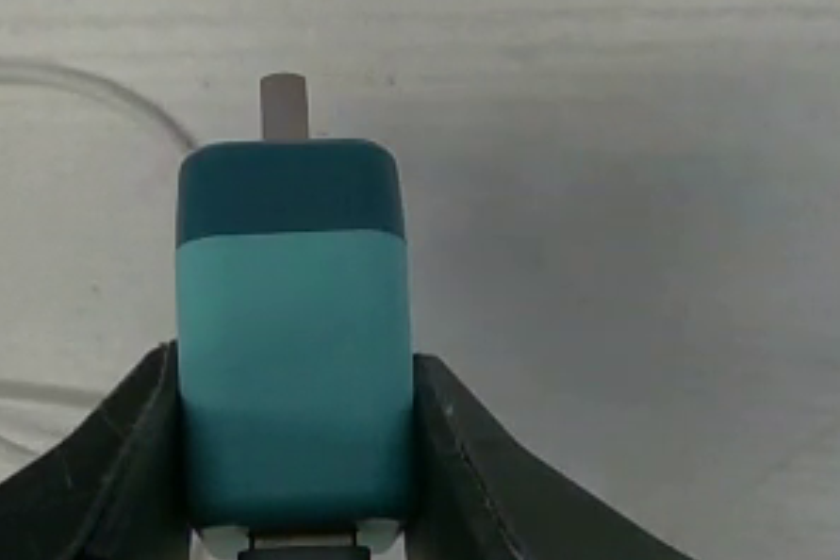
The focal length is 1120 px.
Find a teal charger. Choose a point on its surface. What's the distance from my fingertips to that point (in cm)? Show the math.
Where the fingertips would meet: at (300, 380), depth ≈ 14.9 cm
Teal charger: at (292, 241), depth ≈ 12.6 cm
Forward = object depth − fingertip depth = 12.6 − 14.9 = -2.3 cm
Right of the fingertips ≈ -0.1 cm
Down from the fingertips ≈ -1.8 cm
Straight-line distance = √(forward² + right² + down²) = √((-2.3)² + (-0.1)² + (-1.8)²) = 2.9 cm
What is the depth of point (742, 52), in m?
0.181
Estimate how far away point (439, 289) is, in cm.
20.1
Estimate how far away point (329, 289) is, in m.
0.125
